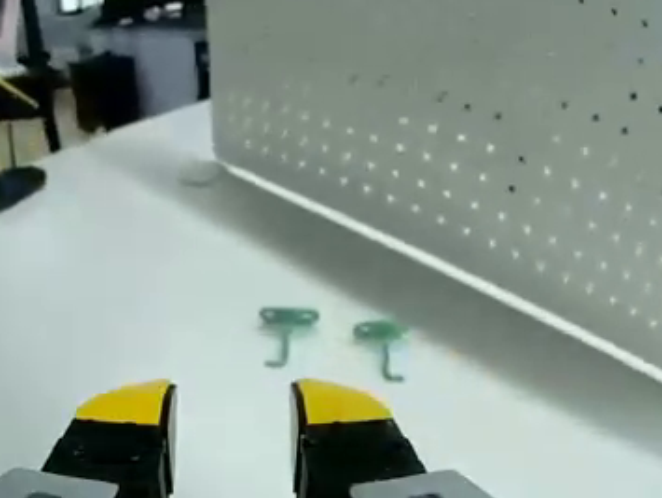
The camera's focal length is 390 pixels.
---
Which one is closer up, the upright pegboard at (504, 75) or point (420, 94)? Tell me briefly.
The upright pegboard at (504, 75) is nearer the lens.
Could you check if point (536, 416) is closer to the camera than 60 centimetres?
Yes.
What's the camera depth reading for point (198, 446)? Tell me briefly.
20.6 centimetres or so.
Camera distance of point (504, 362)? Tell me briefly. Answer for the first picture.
It's 28.6 centimetres away.
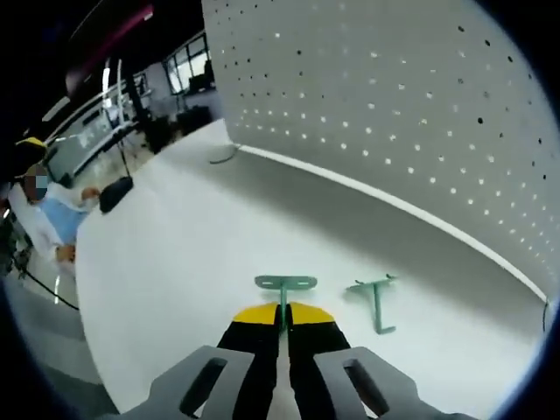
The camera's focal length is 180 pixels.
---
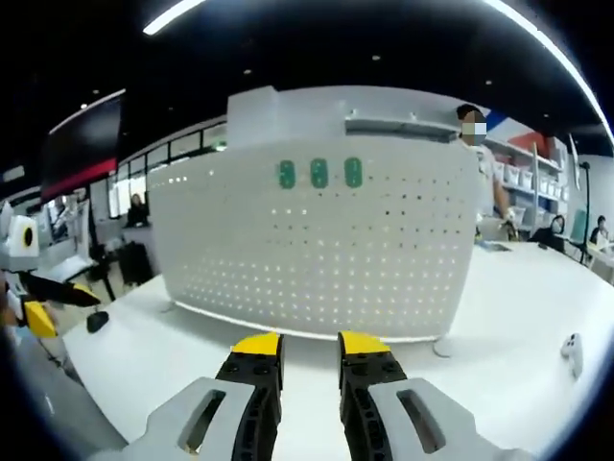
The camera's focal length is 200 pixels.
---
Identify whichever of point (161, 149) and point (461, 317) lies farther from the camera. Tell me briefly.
That's point (161, 149).
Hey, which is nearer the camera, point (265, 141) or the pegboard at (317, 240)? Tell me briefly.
Pretty sure it's the pegboard at (317, 240).
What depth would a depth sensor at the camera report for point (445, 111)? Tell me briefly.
Roughly 203.3 centimetres from the viewpoint.
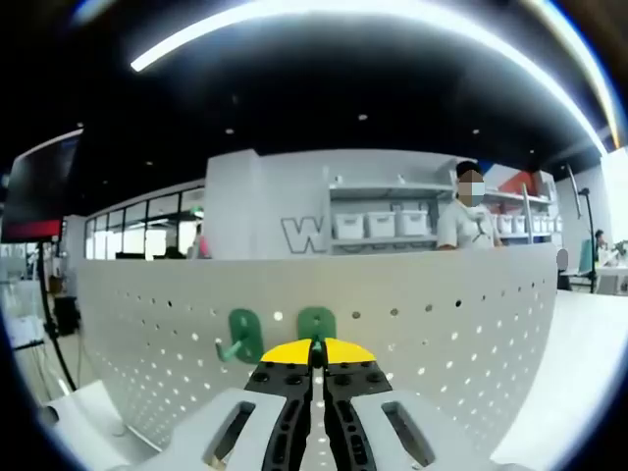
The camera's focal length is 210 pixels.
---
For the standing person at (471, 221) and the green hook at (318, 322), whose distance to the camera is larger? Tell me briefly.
My answer is the standing person.
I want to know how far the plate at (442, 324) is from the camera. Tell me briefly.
Approximately 12.2 centimetres.
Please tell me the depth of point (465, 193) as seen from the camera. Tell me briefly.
That's 105.9 centimetres.
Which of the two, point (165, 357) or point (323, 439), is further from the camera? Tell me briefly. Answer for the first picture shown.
Point (165, 357) is deeper.
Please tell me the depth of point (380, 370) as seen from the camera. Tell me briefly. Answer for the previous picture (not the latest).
6.2 centimetres.
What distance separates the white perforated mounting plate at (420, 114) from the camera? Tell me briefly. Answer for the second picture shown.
Approximately 10.7 centimetres.
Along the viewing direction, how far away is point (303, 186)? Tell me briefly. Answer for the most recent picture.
Depth: 271.3 centimetres.
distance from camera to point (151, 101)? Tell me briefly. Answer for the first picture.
Roughly 224.5 centimetres.
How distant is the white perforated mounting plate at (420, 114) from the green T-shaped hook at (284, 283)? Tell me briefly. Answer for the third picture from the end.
~17.8 centimetres
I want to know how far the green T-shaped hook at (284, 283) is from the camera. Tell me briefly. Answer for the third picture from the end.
Depth: 12.6 centimetres.
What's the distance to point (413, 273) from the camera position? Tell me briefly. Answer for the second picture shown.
I'd say 12.9 centimetres.
